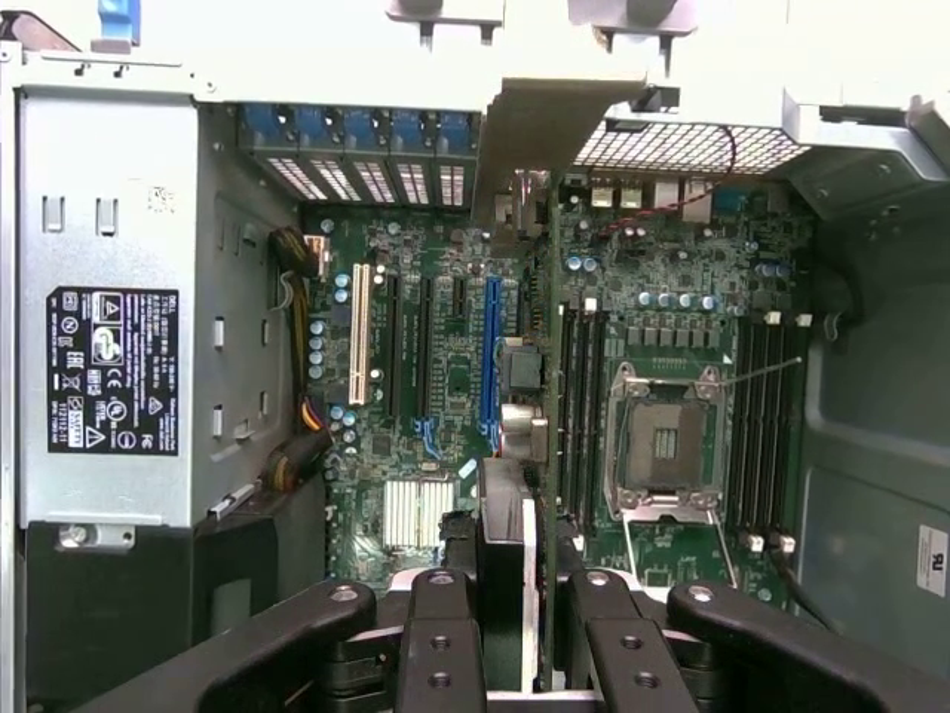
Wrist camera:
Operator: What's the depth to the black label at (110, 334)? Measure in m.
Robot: ~0.22 metres
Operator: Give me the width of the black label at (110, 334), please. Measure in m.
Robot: ~0.05 metres
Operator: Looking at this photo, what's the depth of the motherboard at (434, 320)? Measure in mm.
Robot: ~370 millimetres
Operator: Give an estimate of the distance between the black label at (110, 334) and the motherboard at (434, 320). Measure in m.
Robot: ~0.19 metres
